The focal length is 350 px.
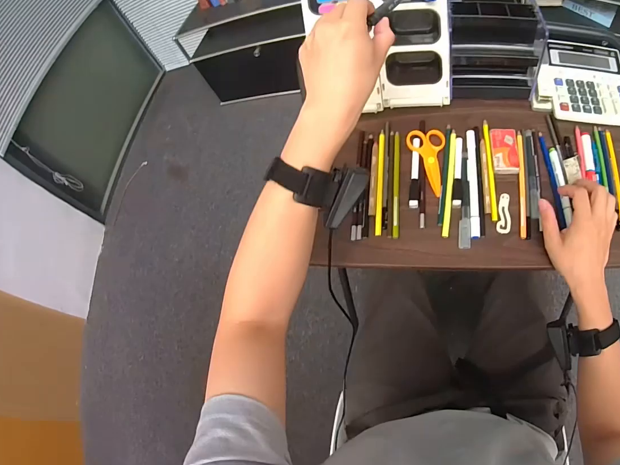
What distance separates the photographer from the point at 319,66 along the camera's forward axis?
29.1cm

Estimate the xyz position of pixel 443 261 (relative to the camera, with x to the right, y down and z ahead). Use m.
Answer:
(0.166, 0.037, 0.411)

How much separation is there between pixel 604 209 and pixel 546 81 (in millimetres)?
246

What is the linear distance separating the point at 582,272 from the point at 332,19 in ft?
1.275

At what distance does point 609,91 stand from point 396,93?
365mm

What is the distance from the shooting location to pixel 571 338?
336 millimetres

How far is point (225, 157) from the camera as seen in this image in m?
1.601

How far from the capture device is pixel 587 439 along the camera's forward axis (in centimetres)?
26.3

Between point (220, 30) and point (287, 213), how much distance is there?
151.4 centimetres

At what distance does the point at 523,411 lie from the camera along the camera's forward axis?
16.05 inches

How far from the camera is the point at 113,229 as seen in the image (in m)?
1.769

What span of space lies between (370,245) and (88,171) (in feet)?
5.920

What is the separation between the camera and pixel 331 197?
34.9 centimetres

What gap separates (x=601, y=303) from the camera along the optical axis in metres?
0.301

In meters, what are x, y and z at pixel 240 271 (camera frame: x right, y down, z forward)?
(-0.069, 0.038, 0.334)

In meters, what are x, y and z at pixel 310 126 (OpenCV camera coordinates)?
(-0.002, -0.097, 0.312)

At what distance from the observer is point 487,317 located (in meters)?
0.561
